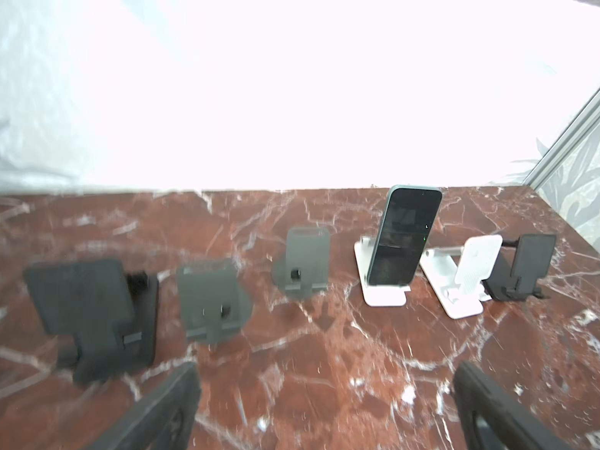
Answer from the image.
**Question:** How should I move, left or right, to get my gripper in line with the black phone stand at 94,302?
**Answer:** left

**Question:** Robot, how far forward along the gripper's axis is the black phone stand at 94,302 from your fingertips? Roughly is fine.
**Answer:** 123 mm

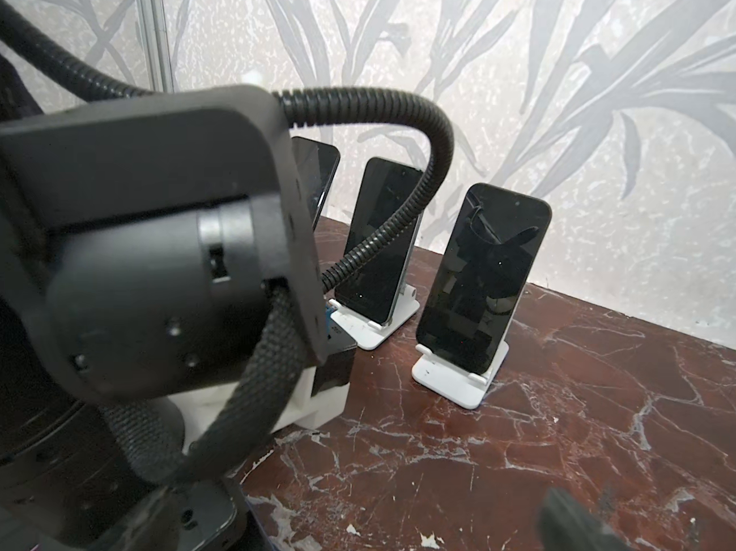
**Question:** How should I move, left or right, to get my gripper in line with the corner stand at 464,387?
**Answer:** right

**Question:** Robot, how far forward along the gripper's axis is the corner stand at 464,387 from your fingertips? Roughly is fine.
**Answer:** 212 mm

